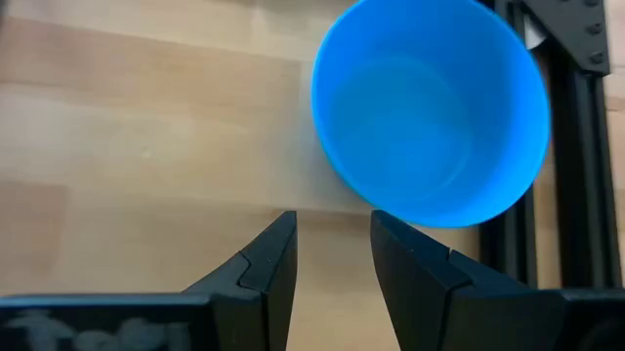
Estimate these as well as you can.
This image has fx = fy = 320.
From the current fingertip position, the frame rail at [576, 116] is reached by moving 16.3 cm right, 2.0 cm up and 10.9 cm forward.
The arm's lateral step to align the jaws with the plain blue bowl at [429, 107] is 6.4 cm right.
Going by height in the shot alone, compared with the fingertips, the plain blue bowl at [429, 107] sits higher.
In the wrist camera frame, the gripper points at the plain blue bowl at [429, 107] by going up.
